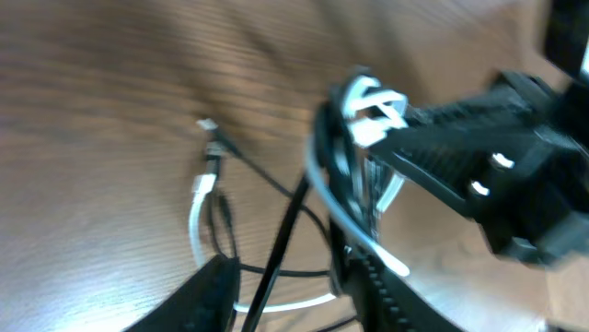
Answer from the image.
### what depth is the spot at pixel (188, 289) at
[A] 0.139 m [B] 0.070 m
[B]

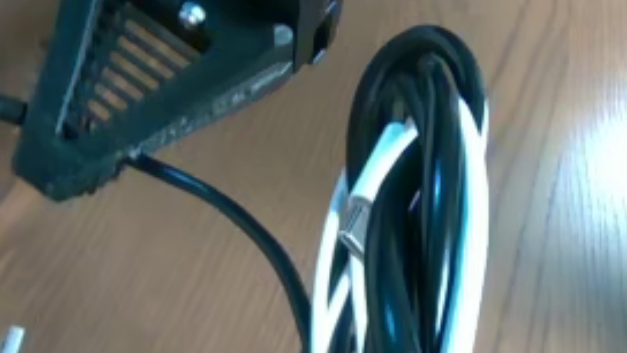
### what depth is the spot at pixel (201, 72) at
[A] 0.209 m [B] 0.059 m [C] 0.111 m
[A]

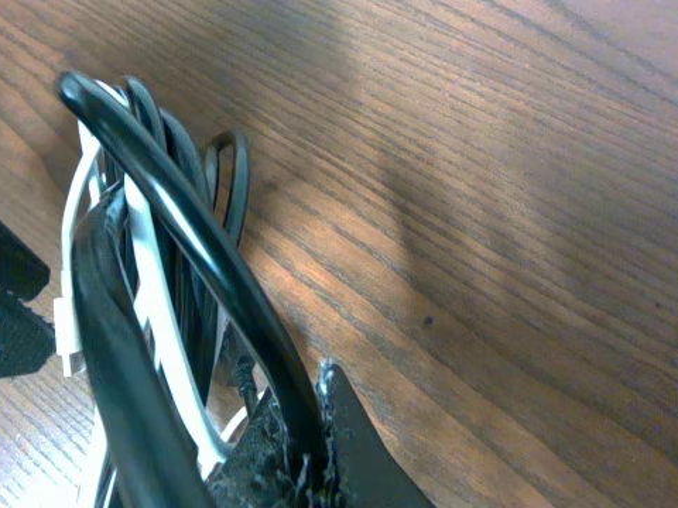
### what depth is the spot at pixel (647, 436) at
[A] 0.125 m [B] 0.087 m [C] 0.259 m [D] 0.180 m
[D]

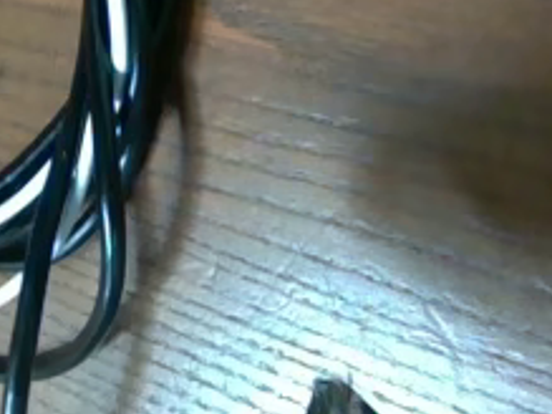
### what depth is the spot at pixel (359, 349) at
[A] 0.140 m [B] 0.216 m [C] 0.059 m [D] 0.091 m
[A]

